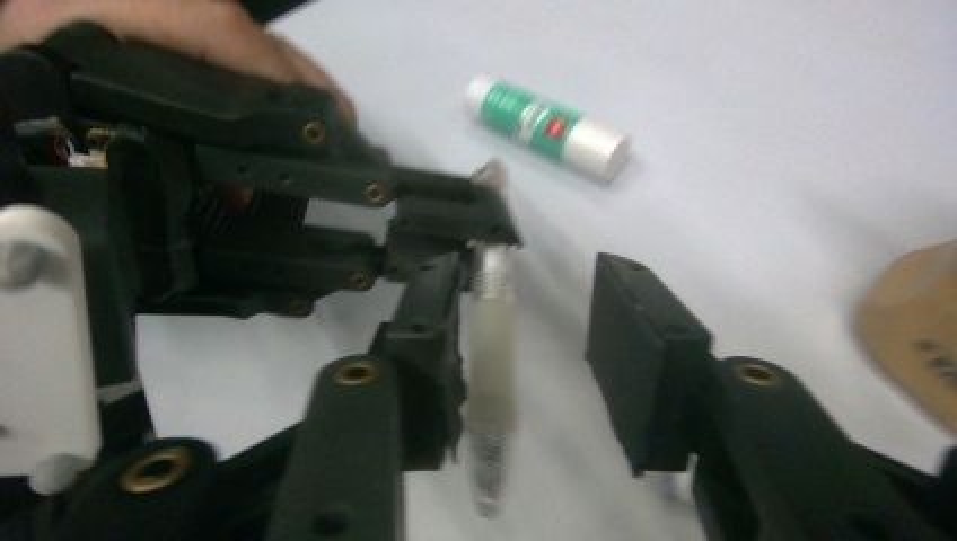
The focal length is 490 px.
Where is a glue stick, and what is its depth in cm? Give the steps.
Location: (556, 129)
Edge pixels: (536, 147), (556, 104)
Span in pixels = sqrt((556 - 536)^2 + (147 - 104)^2) = 47 px
Real span ≈ 2.4 cm
Depth = focal length * real span / span in pixels = 490 * 2.4 / 47 = 25.0 cm
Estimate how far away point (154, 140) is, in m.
0.11
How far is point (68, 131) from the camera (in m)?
0.11
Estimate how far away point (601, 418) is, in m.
0.20
